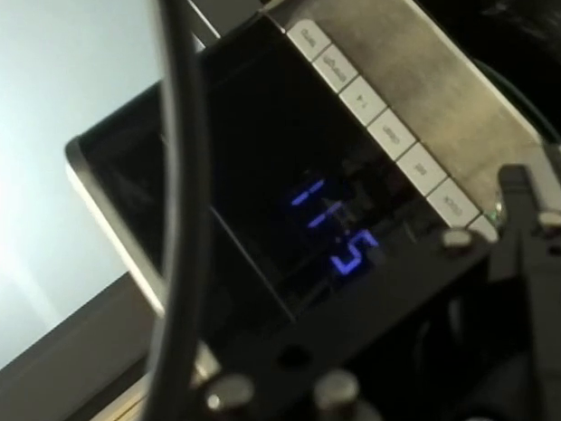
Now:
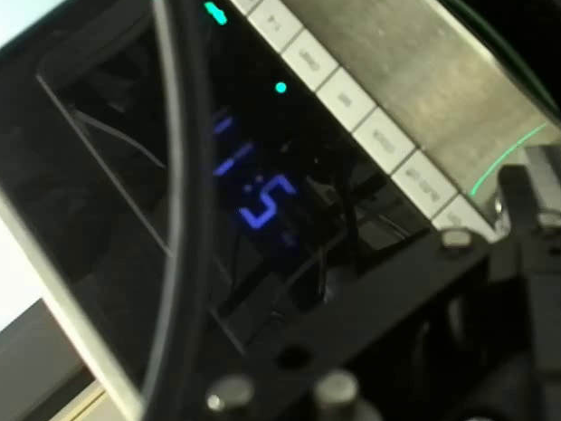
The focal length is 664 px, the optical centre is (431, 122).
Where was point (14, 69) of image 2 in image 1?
[138, 128]
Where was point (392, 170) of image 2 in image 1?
hidden
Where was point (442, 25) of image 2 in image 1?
[501, 109]
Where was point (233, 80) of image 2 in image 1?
[326, 147]
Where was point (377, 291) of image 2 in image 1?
on the gripper
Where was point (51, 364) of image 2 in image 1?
[80, 380]
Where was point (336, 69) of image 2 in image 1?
[413, 142]
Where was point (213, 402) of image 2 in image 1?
on the gripper
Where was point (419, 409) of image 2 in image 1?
on the gripper
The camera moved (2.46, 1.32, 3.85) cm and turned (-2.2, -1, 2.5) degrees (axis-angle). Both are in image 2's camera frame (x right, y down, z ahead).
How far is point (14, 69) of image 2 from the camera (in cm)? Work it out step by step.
Same point in image 1: (138, 128)
Lens distortion: small
Corrected for the turn = (138, 128) rotated by (2.2, 1, -2.5) degrees = (152, 115)
Disparity in x = 152 − 14 = 138 px
Pixels from centre = 152 − 431 = -279 px
Depth = (focal length × move right − pixels from centre × move ahead) / disparity = (664 × 2.46 − (-279) × 3.85) / 138 = (1633.44 − (-1074.15)) / 138 = 2707.59 / 138 = 19.6 cm
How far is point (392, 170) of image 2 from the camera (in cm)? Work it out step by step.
Same point in image 1: hidden, so can't triangulate
Depth ≈ 17.5 cm
